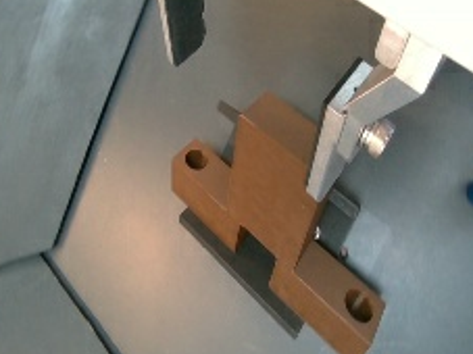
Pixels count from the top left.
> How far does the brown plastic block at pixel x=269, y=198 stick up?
I'd say 9.4 centimeters.
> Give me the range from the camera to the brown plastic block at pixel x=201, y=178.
I'd estimate 26.4 centimeters.
